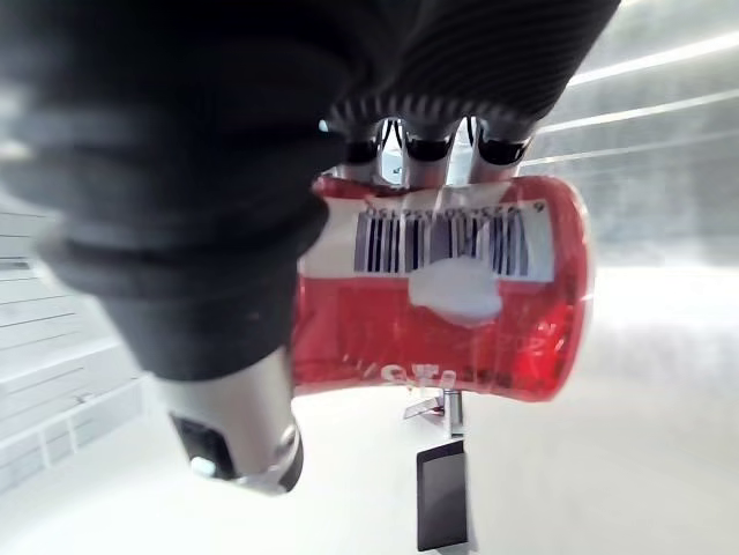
### From this vantage point, how far off is the gum tub seen at [450, 301]? Answer in a sentence.
Relative to the camera, the gum tub seen at [450, 301] sits at a depth of 97 mm.

### From this vantage point, how far off is the spot at [164, 362]? Answer in a sentence.
Relative to the camera, the spot at [164, 362] sits at a depth of 62 mm.

### From this vantage point, how far off is the spot at [184, 343]? Answer in a sentence.
Relative to the camera, the spot at [184, 343] sits at a depth of 60 mm.

### From this vantage point, how far off is the spot at [331, 343]? Answer in a sentence.
Relative to the camera, the spot at [331, 343] sits at a depth of 100 mm.

### From this vantage point, how far off is the spot at [510, 246]? Answer in a sentence.
Relative to the camera, the spot at [510, 246] sits at a depth of 95 mm.

